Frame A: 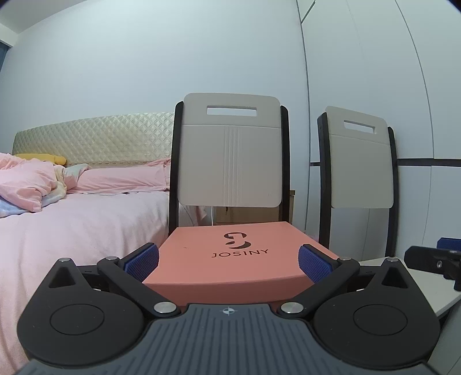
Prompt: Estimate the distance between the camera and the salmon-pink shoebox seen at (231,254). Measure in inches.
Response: 13.8

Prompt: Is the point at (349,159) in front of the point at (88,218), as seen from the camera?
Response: Nope.

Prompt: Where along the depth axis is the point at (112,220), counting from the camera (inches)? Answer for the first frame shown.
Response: 15.2

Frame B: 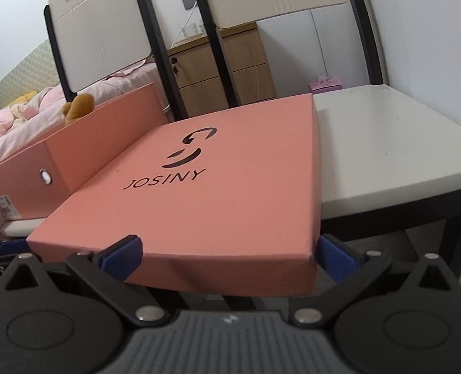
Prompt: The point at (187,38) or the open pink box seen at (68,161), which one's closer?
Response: open pink box seen at (68,161)

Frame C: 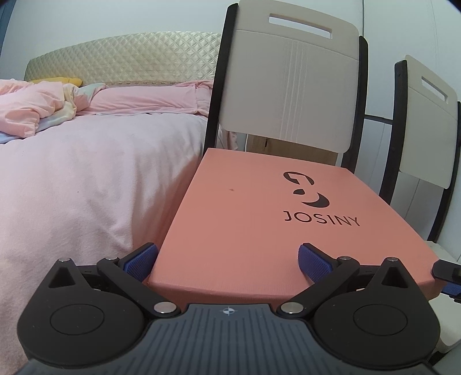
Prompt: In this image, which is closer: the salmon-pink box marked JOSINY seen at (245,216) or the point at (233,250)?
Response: point at (233,250)

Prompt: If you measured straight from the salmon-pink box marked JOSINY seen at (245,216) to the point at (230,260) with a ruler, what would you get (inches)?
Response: 2.4

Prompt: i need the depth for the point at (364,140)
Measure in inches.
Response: 42.9

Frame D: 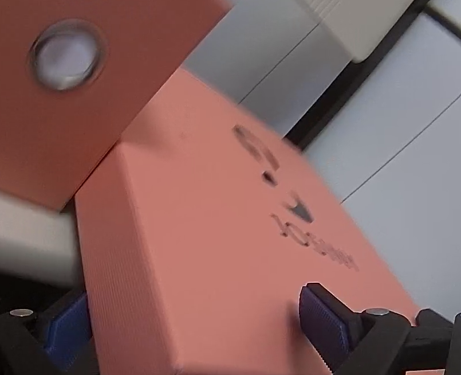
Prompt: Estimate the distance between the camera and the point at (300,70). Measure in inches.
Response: 32.3

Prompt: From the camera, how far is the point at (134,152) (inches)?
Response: 6.6

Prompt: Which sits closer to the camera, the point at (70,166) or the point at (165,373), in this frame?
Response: point at (165,373)

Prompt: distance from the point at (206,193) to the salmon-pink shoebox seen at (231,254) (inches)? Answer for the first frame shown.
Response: 10.8

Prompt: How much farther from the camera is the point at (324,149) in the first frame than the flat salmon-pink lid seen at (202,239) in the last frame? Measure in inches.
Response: 18.1

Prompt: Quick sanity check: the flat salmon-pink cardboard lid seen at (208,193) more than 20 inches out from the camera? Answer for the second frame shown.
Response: Nope.

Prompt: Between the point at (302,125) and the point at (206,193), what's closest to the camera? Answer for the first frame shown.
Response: point at (206,193)

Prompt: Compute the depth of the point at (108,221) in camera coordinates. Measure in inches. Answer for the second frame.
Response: 7.9

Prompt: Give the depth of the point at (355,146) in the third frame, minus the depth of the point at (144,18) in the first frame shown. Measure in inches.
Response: -36.3

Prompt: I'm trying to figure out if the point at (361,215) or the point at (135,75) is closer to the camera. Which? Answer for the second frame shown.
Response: point at (361,215)

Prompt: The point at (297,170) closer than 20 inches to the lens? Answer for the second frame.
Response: Yep.

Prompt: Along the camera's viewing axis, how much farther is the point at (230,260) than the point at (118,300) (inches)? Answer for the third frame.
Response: 3.0

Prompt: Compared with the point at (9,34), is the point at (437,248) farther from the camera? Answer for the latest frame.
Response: Yep.

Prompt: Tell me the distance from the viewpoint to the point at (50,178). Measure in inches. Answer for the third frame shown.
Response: 5.2

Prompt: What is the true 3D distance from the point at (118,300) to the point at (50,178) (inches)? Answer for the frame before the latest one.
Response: 5.6

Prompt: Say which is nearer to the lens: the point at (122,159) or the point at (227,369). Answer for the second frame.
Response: point at (227,369)

